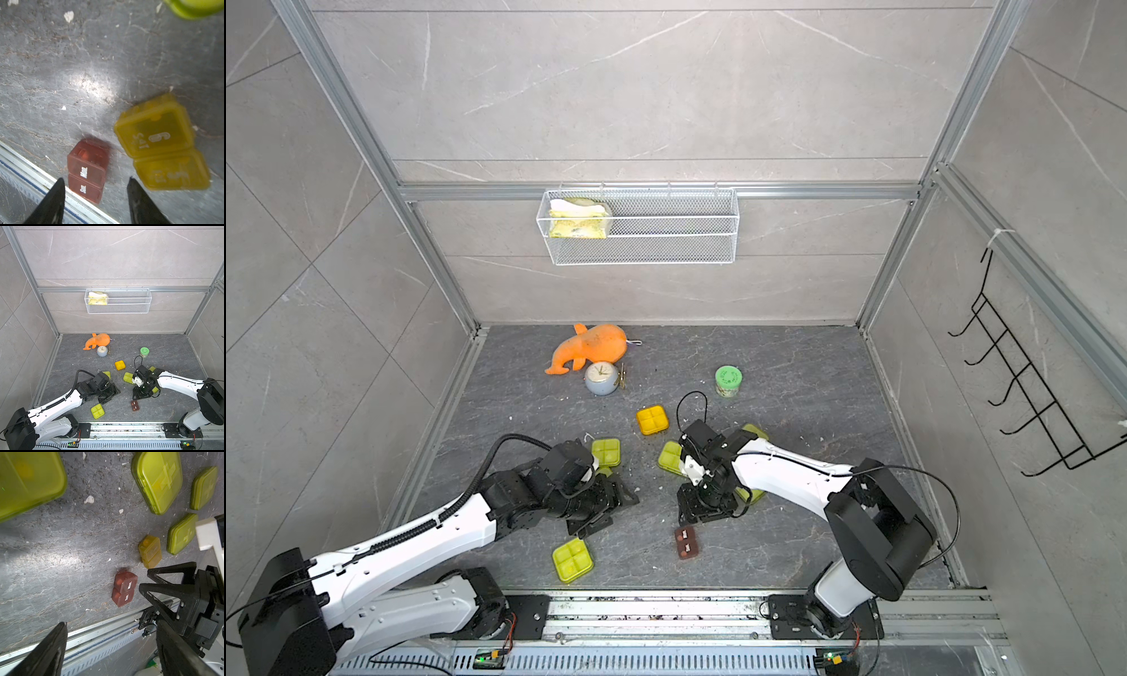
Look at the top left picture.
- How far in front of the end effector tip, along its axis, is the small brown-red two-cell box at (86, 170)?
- 0.023 meters
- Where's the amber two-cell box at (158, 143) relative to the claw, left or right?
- Right
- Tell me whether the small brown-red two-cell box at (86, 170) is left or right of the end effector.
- Left
